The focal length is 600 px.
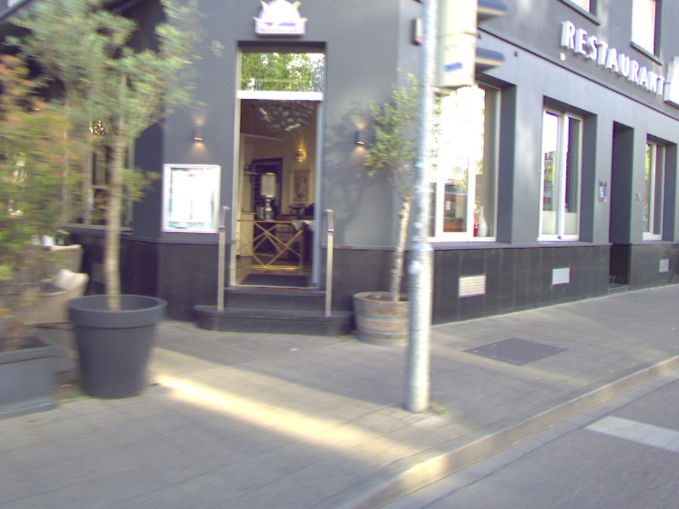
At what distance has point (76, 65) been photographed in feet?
14.2

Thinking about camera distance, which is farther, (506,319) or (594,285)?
(594,285)

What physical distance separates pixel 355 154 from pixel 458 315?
2684mm

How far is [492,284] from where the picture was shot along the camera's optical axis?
9.14 metres

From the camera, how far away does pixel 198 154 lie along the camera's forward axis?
6.99 meters

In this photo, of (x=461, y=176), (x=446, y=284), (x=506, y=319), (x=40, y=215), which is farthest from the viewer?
(x=461, y=176)

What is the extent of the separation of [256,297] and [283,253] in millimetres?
5384

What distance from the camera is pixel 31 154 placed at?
155 inches

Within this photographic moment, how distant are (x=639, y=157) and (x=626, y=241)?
1.74 m

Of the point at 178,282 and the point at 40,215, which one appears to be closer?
the point at 40,215

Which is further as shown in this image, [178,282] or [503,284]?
[503,284]

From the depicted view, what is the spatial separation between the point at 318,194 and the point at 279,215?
4.98 m

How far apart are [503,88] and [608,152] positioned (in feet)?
12.4

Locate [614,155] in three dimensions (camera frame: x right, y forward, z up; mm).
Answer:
(5845, 13855, 2072)

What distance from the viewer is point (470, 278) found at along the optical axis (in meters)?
8.93

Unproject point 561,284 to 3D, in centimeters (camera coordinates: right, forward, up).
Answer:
(370, 1087, -46)

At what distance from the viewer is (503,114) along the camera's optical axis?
9.60 m

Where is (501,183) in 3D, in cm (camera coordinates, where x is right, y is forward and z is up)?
(247, 969, 107)

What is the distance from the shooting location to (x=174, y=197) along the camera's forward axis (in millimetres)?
7089

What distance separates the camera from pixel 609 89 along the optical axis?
12.1 m

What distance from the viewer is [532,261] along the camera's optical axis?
9936 millimetres

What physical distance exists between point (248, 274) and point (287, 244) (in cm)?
354

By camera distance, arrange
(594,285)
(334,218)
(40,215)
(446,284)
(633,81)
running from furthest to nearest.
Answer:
1. (633,81)
2. (594,285)
3. (446,284)
4. (334,218)
5. (40,215)
